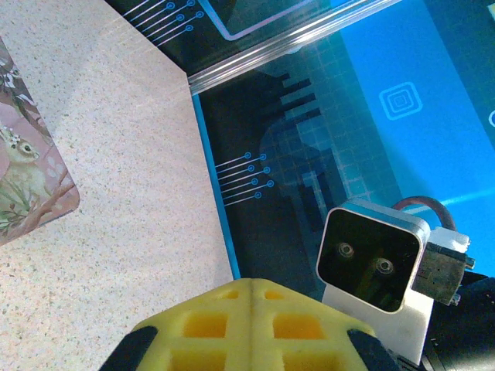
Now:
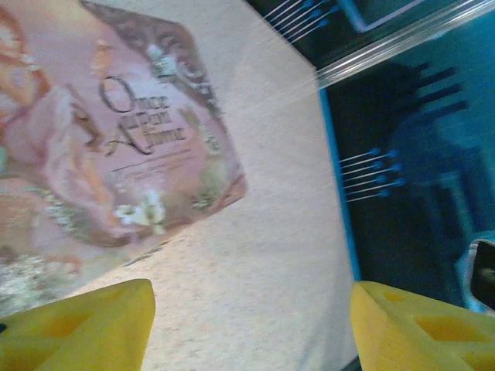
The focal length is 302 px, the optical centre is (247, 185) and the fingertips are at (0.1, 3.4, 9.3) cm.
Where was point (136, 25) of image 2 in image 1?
out of view
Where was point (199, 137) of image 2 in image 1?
[2, 142]
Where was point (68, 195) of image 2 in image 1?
out of view
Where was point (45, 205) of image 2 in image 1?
out of view
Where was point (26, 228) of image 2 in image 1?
out of view
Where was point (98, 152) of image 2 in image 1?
out of view
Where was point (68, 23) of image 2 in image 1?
out of view
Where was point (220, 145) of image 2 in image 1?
[34, 150]
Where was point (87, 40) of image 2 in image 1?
out of view
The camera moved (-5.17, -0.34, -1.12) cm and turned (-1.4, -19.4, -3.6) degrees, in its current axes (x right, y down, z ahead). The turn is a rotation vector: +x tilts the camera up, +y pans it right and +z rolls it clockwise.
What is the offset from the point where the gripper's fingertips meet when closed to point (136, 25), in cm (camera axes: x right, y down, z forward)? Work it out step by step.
Same point in image 1: out of view, so can't triangulate
Depth ≈ 24.0 cm
Right of the camera ≈ -8.9 cm
Down from the camera ≈ -12.9 cm
From the fingertips = (right, down, depth) - fingertips = (-8.9, -12.9, 24.0) - (0.1, 3.4, 9.3) = (-9.0, -16.3, 14.7) cm
Would closing now pinch that exact spot? no
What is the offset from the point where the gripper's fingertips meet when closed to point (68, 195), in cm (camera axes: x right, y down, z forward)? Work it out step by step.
Same point in image 1: out of view, so can't triangulate
Depth ≈ 16.9 cm
Right of the camera = (x - centre x) * depth / focal length = (68 - 247) * 16.9 / 302 = -10.0 cm
Down from the camera = (y - centre y) * depth / focal length = (195 - 185) * 16.9 / 302 = 0.6 cm
From the fingertips = (right, down, depth) - fingertips = (-10.0, 0.6, 16.9) - (0.1, 3.4, 9.3) = (-10.1, -2.8, 7.6) cm
Would closing now pinch that exact spot? no
